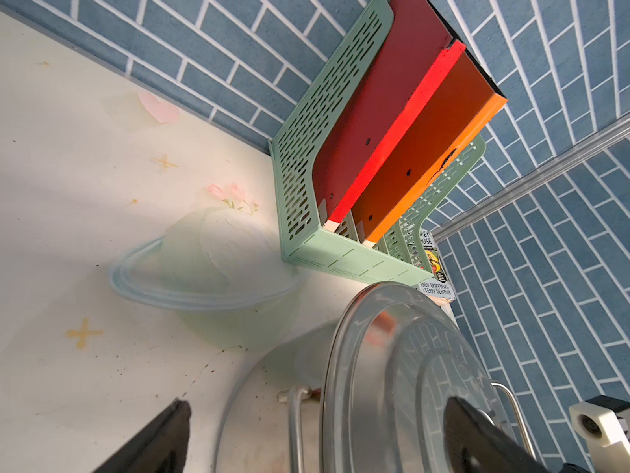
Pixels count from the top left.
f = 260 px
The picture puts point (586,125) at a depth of 0.622 m.
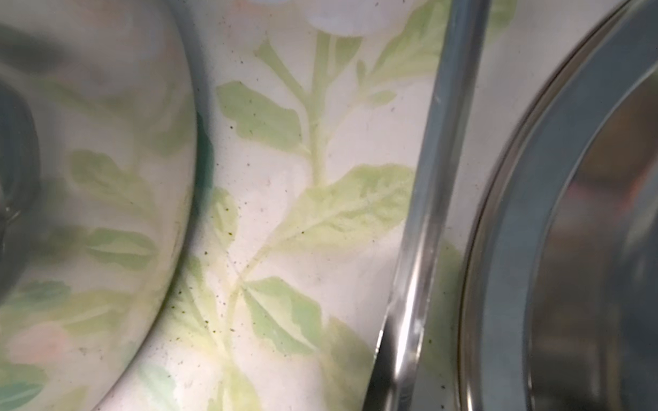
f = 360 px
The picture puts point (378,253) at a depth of 0.128 m.
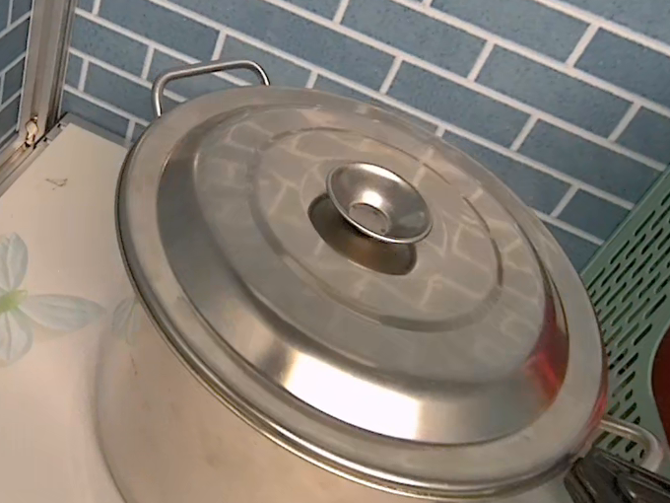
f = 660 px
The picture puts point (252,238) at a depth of 0.325 m.
